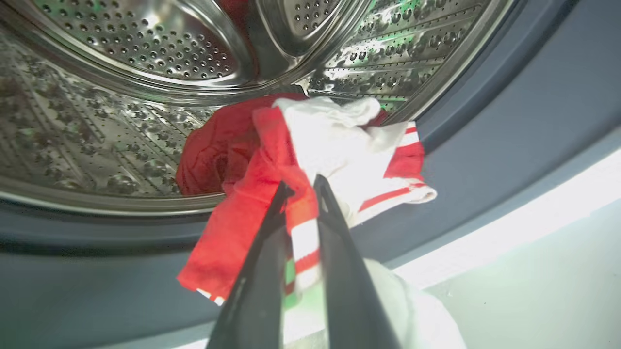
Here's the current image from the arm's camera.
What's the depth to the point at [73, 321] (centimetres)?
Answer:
10.3 centimetres
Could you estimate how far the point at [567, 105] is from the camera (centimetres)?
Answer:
11.5 centimetres
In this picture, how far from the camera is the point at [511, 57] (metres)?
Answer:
0.144 metres
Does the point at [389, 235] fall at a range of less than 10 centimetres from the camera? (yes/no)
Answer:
No
